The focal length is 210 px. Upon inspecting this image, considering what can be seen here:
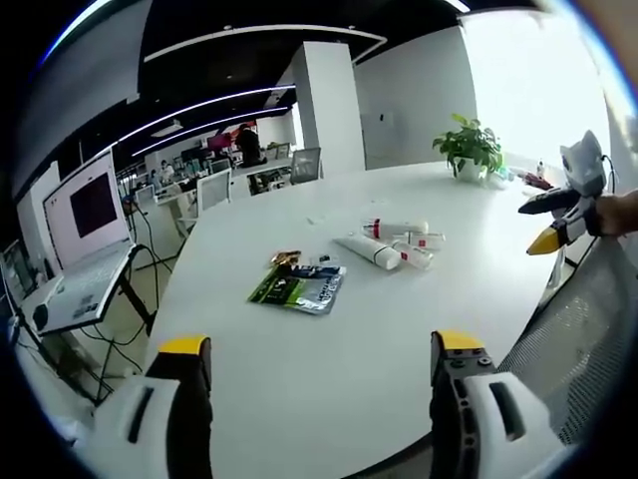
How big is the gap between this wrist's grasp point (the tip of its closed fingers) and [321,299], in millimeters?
215

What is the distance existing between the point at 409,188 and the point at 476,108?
82.79 inches

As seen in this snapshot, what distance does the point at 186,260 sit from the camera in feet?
1.747

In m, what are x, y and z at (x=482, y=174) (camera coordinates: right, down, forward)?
(0.844, -0.343, 0.830)

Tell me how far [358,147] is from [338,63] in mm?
1443

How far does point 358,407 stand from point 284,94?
6.341 metres

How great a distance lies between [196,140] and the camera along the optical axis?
14.320 ft

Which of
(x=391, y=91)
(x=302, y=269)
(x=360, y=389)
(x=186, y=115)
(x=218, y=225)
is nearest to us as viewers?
(x=360, y=389)

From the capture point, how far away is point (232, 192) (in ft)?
7.283

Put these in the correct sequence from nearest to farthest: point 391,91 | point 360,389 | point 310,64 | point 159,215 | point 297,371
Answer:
point 360,389, point 297,371, point 159,215, point 310,64, point 391,91

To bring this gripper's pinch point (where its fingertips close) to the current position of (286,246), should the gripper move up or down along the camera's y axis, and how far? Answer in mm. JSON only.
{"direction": "up", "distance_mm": 32}

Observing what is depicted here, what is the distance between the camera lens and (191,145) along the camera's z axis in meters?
4.336

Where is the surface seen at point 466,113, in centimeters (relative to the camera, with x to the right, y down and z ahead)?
(175.7, -154.5, 177.7)

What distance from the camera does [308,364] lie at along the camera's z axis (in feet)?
0.765

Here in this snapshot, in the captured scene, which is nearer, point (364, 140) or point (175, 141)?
point (364, 140)

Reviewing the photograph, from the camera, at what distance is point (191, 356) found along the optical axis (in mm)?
72

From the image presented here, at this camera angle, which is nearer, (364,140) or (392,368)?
(392,368)

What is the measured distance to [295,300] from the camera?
34.1 centimetres

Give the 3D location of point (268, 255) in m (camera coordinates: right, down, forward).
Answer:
(-0.131, 0.040, 0.496)

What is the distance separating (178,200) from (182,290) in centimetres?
236.0

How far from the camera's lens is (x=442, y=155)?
240.6 centimetres

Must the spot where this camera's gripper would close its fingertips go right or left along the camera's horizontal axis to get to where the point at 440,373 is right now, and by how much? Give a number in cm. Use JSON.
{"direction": "right", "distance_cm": 5.2}

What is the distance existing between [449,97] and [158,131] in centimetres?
619.4

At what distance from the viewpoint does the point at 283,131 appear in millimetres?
5028

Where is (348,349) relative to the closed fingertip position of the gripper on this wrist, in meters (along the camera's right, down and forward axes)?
(0.036, 0.093, 0.122)

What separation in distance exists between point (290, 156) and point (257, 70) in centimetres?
222.4

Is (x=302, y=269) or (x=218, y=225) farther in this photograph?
(x=218, y=225)
